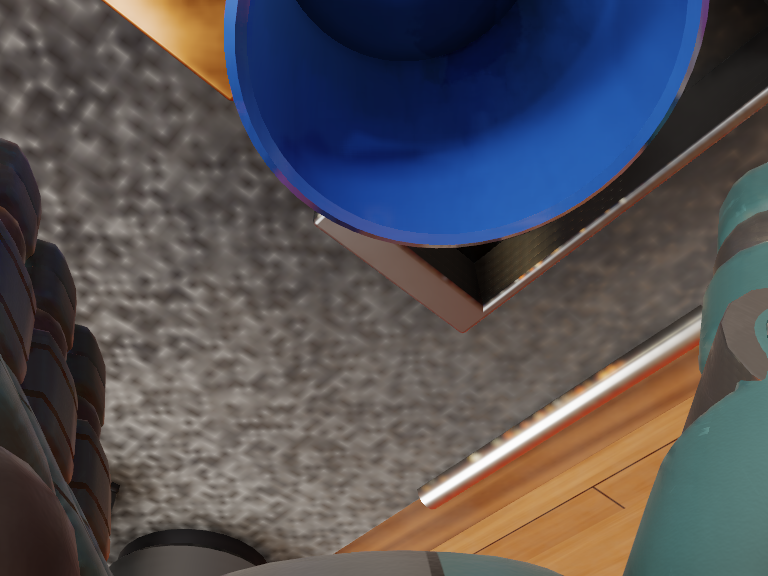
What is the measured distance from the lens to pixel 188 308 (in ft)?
0.953

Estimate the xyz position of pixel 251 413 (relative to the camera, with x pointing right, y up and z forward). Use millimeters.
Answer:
(-63, -59, 331)

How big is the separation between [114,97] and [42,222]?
6.2 cm

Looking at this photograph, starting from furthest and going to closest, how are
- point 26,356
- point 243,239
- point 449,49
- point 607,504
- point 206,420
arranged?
point 607,504 → point 206,420 → point 243,239 → point 449,49 → point 26,356

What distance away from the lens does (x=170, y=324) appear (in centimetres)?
29.6

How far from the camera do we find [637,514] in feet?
5.591

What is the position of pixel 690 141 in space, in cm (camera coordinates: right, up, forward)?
(9.7, 4.6, 22.1)

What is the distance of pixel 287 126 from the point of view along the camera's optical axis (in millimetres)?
151

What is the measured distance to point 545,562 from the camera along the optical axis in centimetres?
182.8

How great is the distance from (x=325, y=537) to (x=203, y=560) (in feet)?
0.221

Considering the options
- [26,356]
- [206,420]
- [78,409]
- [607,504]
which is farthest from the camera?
[607,504]

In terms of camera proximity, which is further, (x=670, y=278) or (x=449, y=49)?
(x=670, y=278)

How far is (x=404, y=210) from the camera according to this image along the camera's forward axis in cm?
16.3

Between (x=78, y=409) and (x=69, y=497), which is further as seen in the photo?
(x=78, y=409)

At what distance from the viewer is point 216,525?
38.6cm

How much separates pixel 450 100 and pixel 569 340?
14.3cm

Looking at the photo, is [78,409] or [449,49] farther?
[449,49]

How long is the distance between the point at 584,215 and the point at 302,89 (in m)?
0.115

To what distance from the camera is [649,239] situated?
0.898ft

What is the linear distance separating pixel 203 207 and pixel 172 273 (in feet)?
0.115

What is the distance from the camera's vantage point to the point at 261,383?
318 millimetres

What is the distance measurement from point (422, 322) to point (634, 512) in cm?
161.1

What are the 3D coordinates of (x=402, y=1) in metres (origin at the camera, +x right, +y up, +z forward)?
(0.006, 0.087, 0.211)
